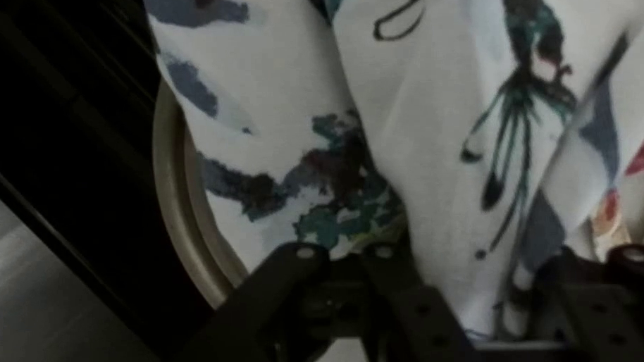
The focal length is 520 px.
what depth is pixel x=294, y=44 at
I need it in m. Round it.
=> 0.14 meters.
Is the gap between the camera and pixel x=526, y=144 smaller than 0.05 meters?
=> No.
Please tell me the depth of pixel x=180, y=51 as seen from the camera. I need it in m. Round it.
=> 0.14 meters.
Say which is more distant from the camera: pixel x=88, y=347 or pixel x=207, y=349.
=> Pixel x=88, y=347.
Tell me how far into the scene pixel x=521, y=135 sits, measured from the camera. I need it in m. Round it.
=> 0.11 meters.
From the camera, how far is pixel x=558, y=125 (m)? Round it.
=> 0.11 meters.
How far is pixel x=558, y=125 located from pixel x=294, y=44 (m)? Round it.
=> 0.07 meters.
